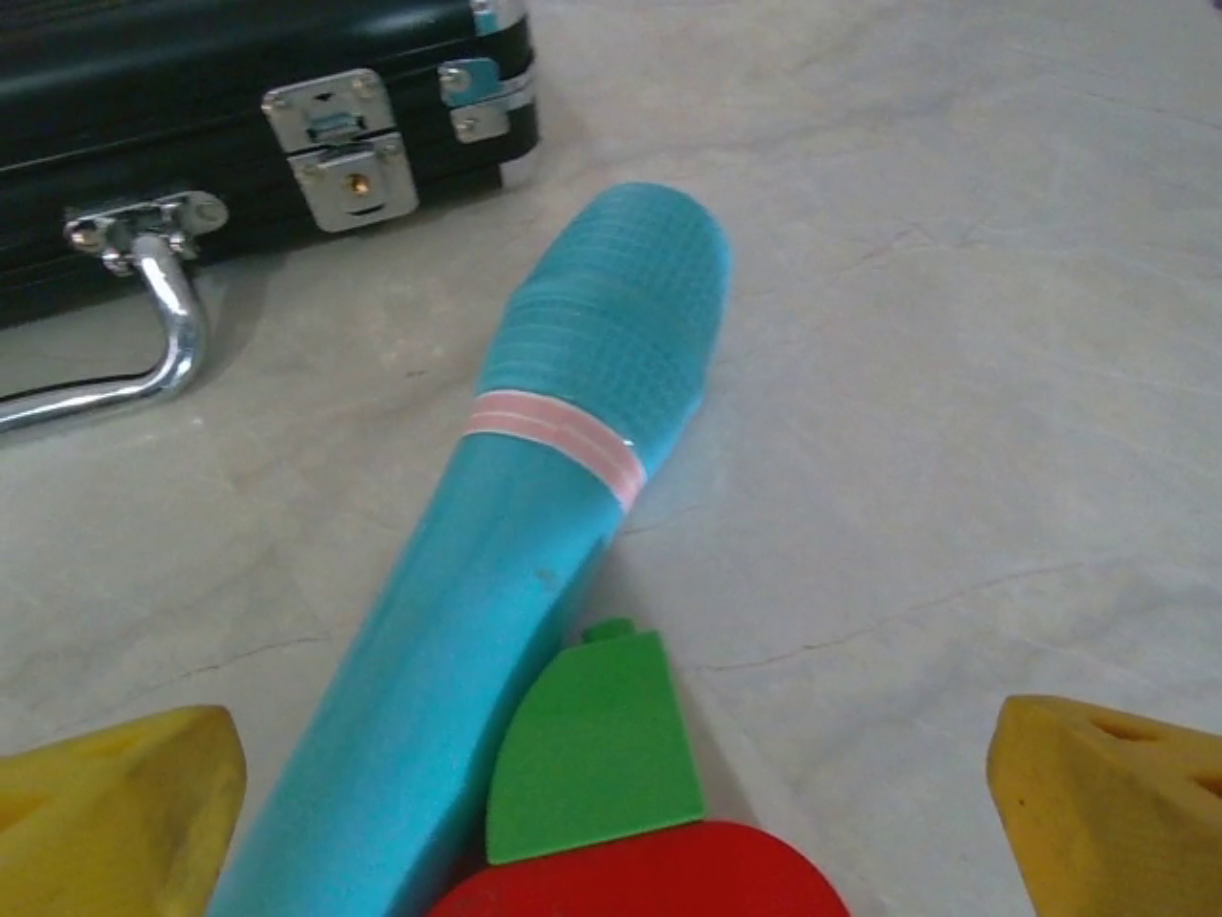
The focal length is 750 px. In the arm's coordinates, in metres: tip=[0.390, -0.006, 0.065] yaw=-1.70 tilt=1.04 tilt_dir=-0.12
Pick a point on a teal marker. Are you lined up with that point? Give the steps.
Teal marker: pixel (518, 575)
Where the gripper would land, going straight down: (616, 777)
Offset right in the image ≈ -0.015 m
Offset up in the image ≈ 0.031 m
Image right, in the arm's axes = (cos(yaw), sin(yaw)) = (cos(-1.70), sin(-1.70)) = (-0.129, -0.992)
Image up, in the arm's axes = (-sin(yaw), cos(yaw)) = (0.992, -0.129)
Move = offset right × image right + offset up × image up = -0.015 × (-0.129, -0.992) + 0.031 × (0.992, -0.129) = (0.033, 0.011) m
New position = tip + move = (0.390, -0.006) + (0.033, 0.011) = (0.423, 0.005) m
Distance to move = √(0.033² + 0.011²) = 0.035 m
Lined up (within 0.02 m)? 0.035 ≥ 0.02, so no
